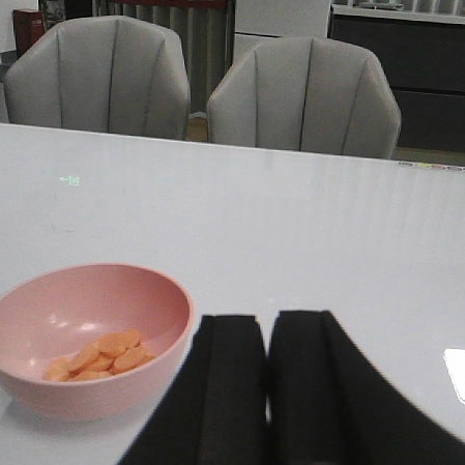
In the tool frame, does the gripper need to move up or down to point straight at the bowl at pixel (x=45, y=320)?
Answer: Move the gripper down.
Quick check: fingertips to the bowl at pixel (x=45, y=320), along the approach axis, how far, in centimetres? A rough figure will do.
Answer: Around 21 centimetres to go.
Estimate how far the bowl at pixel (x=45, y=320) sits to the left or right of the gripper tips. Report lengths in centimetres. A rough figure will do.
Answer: 15 centimetres left, roughly.
